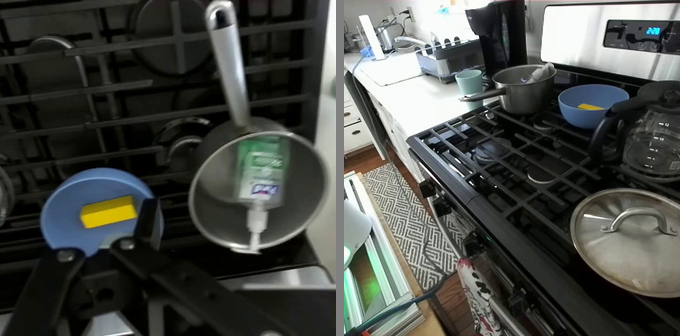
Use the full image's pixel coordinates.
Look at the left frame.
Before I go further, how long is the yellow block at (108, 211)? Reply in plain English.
It's about 0.085 m long.
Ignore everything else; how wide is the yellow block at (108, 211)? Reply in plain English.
Something like 0.038 m.
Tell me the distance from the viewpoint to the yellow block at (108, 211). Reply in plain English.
Looks like 0.529 m.
